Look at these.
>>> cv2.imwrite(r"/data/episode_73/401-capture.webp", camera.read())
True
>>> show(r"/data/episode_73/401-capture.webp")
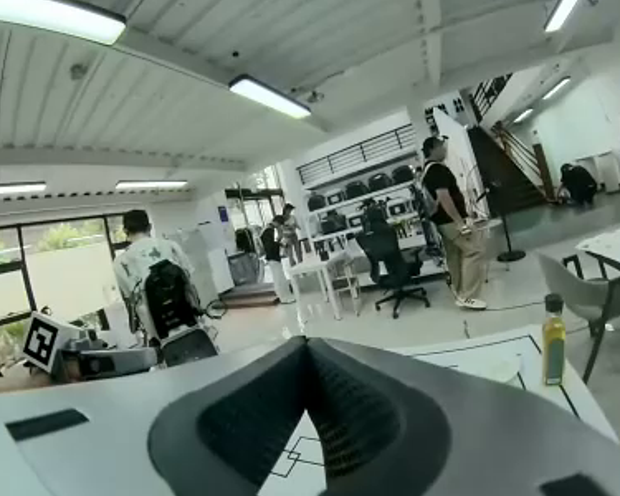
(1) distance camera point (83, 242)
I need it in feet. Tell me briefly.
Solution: Looks like 13 feet.
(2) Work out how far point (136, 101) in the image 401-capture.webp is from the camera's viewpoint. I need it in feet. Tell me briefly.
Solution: Approximately 7 feet.
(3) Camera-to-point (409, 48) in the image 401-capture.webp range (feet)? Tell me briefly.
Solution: 8 feet, roughly.
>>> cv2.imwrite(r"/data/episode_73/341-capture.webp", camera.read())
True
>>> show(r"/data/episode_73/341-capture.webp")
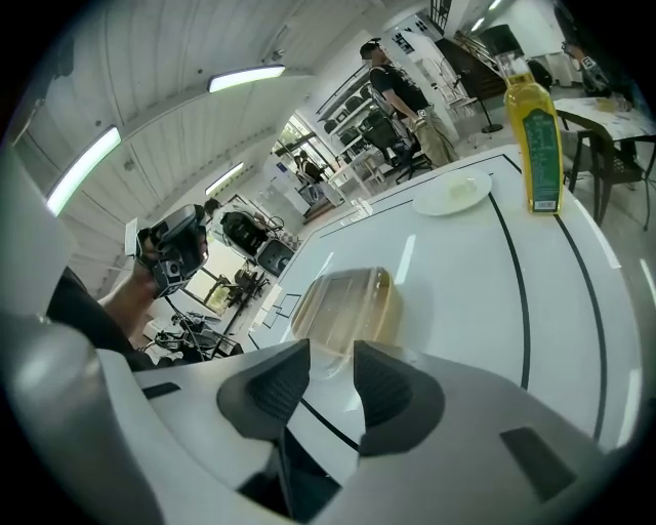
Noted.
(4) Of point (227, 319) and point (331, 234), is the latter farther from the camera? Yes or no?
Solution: No.
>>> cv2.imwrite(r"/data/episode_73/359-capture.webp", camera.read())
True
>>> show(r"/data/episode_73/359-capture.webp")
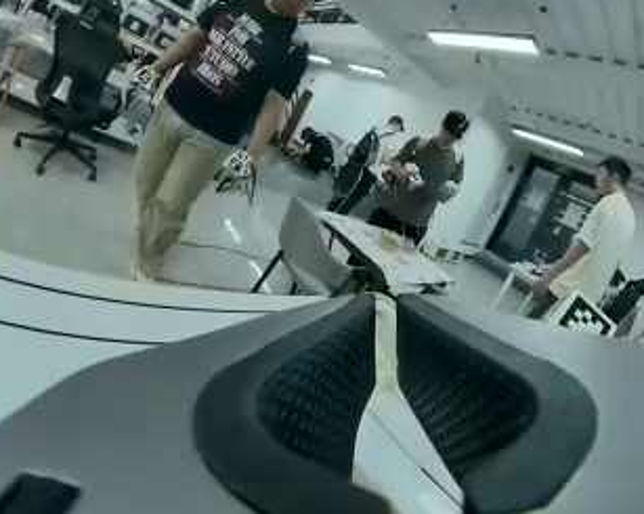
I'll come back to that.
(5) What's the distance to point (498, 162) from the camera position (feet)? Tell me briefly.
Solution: Looks like 15 feet.
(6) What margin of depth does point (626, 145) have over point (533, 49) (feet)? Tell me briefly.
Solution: Point (626, 145) sits 4 feet further back.
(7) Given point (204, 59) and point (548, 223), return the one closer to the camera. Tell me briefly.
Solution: Closer: point (204, 59)
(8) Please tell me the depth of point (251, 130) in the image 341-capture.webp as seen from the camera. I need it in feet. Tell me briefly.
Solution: That's 10 feet.
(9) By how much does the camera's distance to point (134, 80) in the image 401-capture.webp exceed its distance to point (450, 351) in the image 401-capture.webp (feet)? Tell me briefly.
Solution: Estimated 3 feet.
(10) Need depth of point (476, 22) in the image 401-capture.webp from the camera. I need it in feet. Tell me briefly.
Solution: About 7 feet from the camera.
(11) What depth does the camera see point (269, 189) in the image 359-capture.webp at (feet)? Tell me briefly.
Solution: 15 feet.
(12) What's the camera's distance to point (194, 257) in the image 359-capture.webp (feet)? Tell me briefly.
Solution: That's 8 feet.
